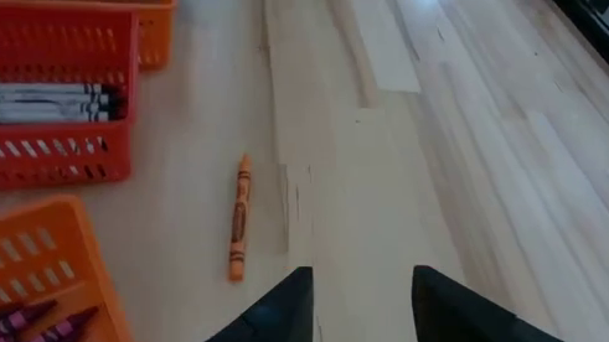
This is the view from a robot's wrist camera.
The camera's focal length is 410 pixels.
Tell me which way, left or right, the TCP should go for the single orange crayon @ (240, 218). Left
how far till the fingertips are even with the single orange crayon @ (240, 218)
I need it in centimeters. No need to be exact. 13cm
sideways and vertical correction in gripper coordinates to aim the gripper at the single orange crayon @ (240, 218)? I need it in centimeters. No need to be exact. Left by 6cm, down by 3cm
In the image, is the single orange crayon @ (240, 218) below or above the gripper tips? Above
